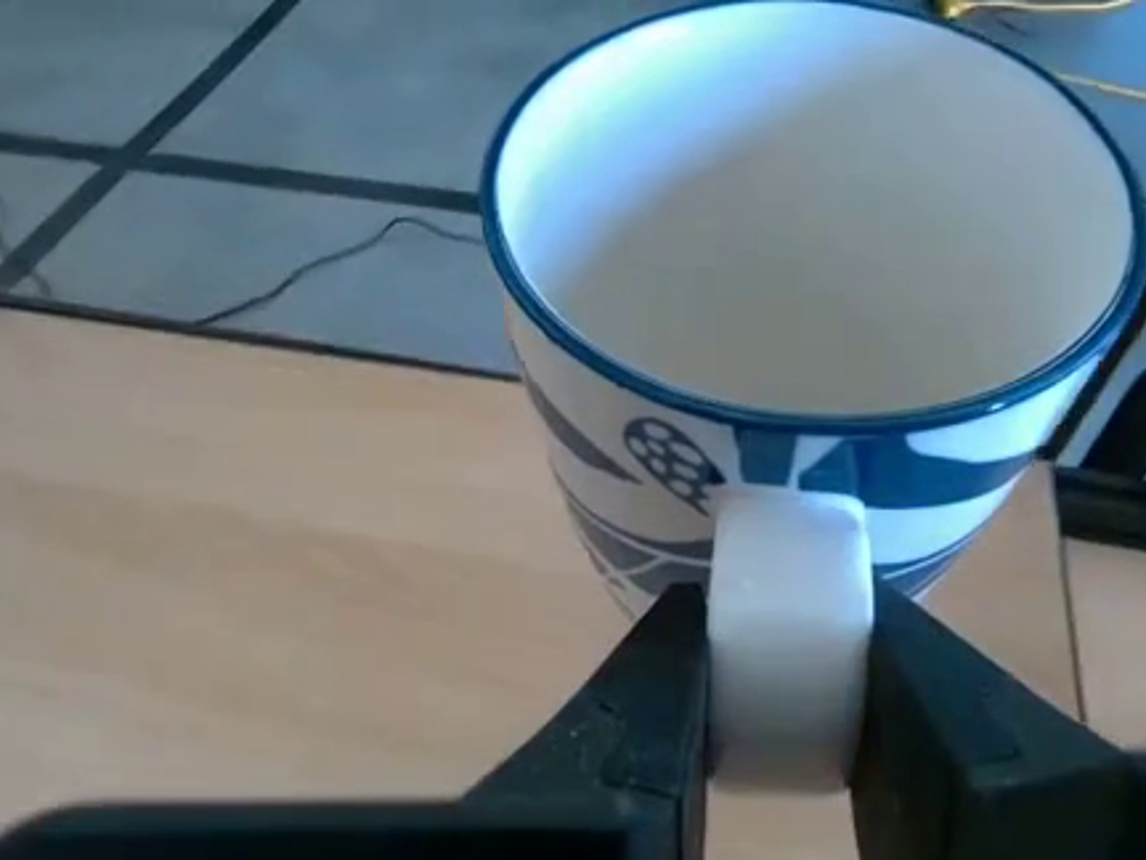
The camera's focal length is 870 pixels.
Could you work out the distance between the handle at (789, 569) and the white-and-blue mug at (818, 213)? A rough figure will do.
Estimated: 8 cm.
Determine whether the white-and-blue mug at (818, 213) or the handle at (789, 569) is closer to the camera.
It looks like the handle is nearer.
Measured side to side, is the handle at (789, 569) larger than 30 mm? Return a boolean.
False
